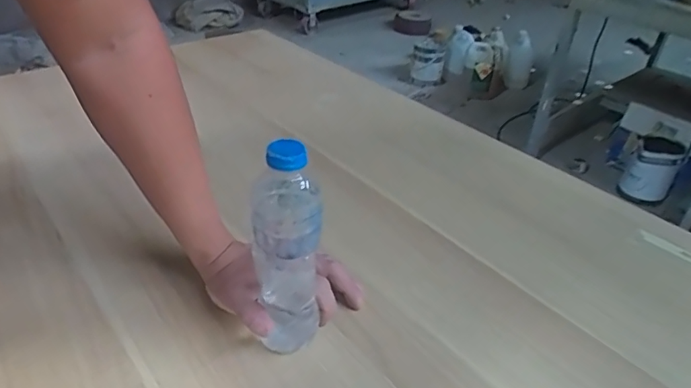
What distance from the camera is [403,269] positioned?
0.61m

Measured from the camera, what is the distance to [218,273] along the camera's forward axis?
1.687 feet

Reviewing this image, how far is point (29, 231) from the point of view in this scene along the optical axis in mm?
626

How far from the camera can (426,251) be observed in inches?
25.50

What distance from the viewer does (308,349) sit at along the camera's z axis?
0.50 metres

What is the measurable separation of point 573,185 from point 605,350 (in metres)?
0.36

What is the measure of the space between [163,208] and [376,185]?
1.102 ft

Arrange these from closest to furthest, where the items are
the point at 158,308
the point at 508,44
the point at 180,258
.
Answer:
the point at 158,308 → the point at 180,258 → the point at 508,44

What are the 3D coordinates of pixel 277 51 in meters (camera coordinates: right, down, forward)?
(-0.149, -0.312, 1.096)

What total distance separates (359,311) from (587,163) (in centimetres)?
210.5

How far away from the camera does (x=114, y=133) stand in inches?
17.65

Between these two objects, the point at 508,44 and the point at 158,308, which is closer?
the point at 158,308

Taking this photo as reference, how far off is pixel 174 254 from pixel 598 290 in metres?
0.50

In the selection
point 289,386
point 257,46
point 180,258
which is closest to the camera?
point 289,386

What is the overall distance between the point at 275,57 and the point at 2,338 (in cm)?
75.2

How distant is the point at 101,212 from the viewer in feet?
2.16

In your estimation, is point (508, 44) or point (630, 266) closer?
point (630, 266)

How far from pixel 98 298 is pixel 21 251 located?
138mm

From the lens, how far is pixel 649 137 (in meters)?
1.97

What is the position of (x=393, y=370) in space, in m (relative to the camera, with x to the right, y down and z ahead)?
(0.046, 0.170, 0.485)

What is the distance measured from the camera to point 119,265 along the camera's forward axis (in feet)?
1.92

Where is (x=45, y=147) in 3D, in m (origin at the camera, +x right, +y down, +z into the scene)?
(-0.464, -0.072, 0.776)

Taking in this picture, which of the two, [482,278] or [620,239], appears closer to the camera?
[482,278]
